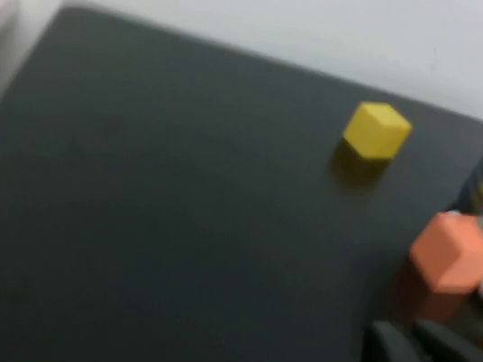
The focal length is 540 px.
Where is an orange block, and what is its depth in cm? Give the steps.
Pixel: (448, 248)
Edge pixels: (446, 212), (446, 292)
Size in pixels = 292 − 212 = 80 px
True size ≈ 5.5 cm
Depth = focal length × true size / size in pixels = 540 × 5.5 / 80 = 37.1 cm
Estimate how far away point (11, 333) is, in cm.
24.7
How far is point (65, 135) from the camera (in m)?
0.384
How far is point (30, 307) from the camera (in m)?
0.261
